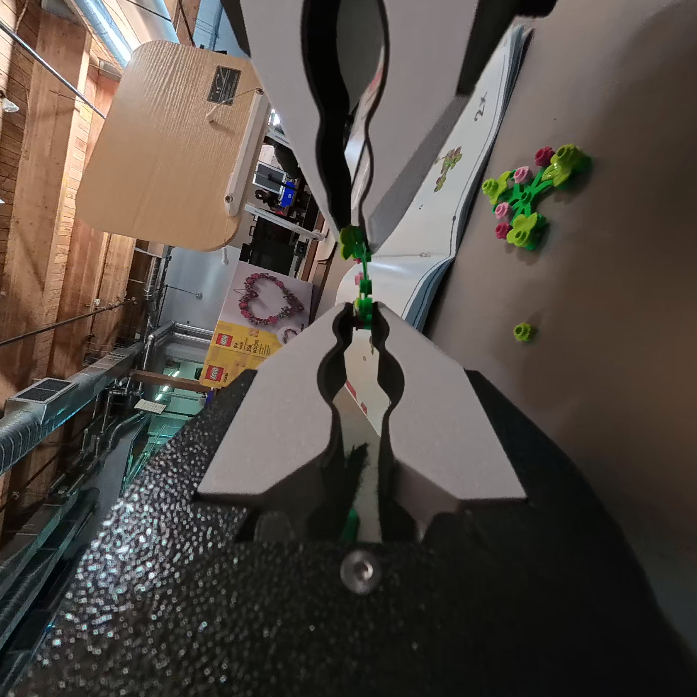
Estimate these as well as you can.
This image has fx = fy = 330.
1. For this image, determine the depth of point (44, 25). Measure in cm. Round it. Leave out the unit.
333
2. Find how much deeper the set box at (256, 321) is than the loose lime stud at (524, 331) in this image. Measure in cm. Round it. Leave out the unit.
41
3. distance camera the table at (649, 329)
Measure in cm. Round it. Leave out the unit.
9
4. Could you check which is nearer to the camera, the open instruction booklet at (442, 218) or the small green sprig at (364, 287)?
small green sprig
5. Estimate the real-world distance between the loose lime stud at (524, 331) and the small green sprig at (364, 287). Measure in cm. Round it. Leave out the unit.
7
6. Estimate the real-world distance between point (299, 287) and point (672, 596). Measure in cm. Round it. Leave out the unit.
59
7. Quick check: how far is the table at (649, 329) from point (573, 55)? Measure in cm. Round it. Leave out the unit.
13
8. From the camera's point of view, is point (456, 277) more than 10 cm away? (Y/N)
Y.
